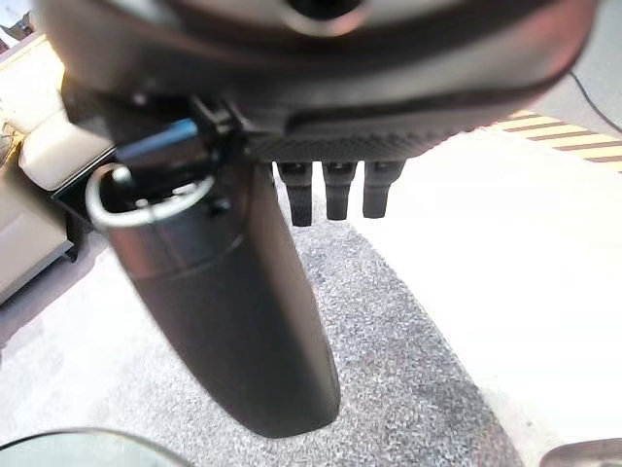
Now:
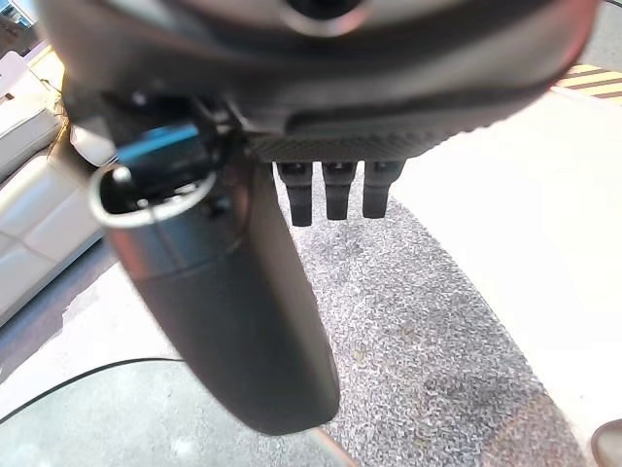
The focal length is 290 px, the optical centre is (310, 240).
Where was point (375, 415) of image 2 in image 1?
[337, 453]
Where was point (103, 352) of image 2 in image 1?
[45, 394]
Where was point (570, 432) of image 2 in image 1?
[520, 460]
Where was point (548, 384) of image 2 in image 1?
[498, 413]
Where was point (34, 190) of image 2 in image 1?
out of view
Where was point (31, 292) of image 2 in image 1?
out of view
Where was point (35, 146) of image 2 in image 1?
out of view
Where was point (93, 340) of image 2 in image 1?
[35, 380]
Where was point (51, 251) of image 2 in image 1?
out of view
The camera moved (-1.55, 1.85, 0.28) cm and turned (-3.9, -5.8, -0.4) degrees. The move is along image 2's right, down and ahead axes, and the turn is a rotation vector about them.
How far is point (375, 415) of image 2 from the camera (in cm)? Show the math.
In image 1: (337, 453)
Lens distortion: small
Corrected for the turn = (337, 453) rotated by (3.9, 5.8, 0.4) degrees = (364, 427)
Shift in y = 427 - 415 = 12 px
Pixels from centre = 427 - 240 = 187 px
Depth = (focal length · move down - pixels from centre · move ahead) / shift = (290 · 1.85 - 187 · 0.28) / 12 = (536.5 - 52.36) / 12 = 484.14 / 12 = 40.3 cm
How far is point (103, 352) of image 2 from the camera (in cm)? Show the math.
In image 1: (45, 394)
Lens distortion: small
Corrected for the turn = (45, 394) rotated by (3.9, 5.8, 0.4) degrees = (100, 357)
Shift in y = 357 - 352 = 5 px, too small to triangulate
Depth ≈ 74.4 cm
